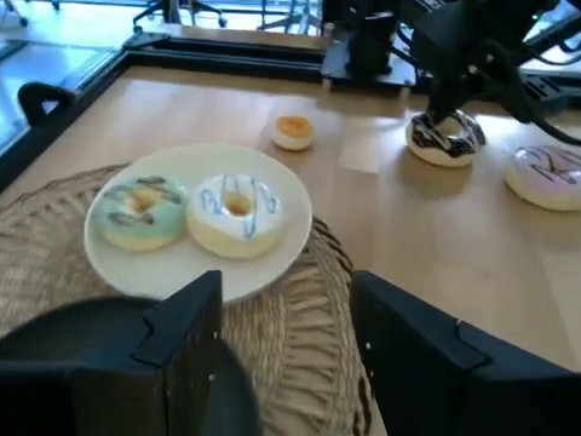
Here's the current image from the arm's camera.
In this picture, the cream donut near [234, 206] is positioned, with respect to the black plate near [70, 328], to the right.
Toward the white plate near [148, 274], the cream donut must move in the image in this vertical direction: down.
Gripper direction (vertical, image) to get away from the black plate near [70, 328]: up.
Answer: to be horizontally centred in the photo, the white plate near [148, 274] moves right.
